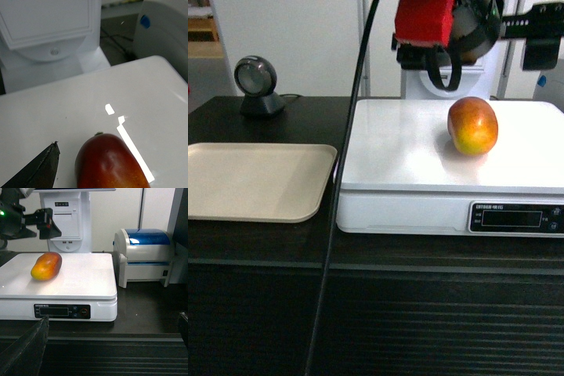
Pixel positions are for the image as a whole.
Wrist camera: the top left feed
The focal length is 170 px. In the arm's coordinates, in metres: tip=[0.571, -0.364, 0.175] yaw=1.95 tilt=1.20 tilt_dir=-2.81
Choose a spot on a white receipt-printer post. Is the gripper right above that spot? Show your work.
White receipt-printer post: pixel (44, 34)
Where the gripper would land: (118, 174)
Error right in the picture ~ -0.101 m
Error up in the picture ~ 0.195 m
Picture right, in the arm's axes = (cos(yaw), sin(yaw)) = (cos(1.95), sin(1.95)) = (-0.370, 0.929)
Picture up, in the arm's axes = (-sin(yaw), cos(yaw)) = (-0.929, -0.370)
Move = error right * picture right + error up * picture up = -0.101 * (-0.370, 0.929) + 0.195 * (-0.929, -0.370) = (-0.144, -0.166) m
Goal = tip + move = (0.571, -0.364) + (-0.144, -0.166) = (0.427, -0.530) m
Length of the move = sqrt((-0.144)**2 + (-0.166)**2) = 0.220 m
Lined up (within 0.02 m)? 0.220 >= 0.02, so no
